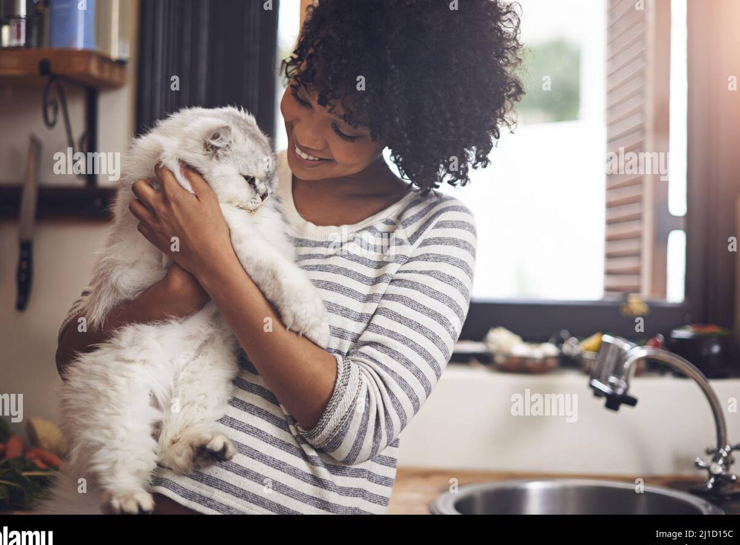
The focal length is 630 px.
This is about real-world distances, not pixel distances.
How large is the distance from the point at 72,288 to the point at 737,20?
1.68m

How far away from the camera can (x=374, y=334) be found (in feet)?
2.24

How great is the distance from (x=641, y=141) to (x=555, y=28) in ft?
1.25

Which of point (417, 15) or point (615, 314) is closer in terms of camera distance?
point (417, 15)

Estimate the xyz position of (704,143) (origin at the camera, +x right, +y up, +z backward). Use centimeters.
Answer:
(81, 31, -154)

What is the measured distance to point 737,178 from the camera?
1.52 meters

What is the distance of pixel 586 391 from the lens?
149 centimetres

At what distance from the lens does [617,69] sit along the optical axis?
1.82 m

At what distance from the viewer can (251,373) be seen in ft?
2.43

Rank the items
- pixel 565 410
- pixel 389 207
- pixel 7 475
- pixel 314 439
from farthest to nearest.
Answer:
1. pixel 565 410
2. pixel 7 475
3. pixel 389 207
4. pixel 314 439

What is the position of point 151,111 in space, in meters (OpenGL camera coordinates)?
(-0.48, 0.35, -1.37)

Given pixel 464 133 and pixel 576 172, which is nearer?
pixel 464 133

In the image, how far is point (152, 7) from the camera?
1.28m

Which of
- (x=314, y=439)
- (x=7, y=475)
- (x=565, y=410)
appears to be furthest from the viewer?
(x=565, y=410)

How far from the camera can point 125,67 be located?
1.42m

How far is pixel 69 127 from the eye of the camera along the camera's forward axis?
56.6 inches

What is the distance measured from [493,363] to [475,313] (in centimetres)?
14

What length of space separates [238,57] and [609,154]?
3.58 feet

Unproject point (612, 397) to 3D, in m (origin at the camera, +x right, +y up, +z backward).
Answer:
(0.48, -0.25, -1.24)

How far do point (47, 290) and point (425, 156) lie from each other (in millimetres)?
1109

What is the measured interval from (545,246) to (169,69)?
103 centimetres

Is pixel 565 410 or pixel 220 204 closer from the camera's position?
pixel 220 204

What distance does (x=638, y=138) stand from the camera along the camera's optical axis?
172 centimetres
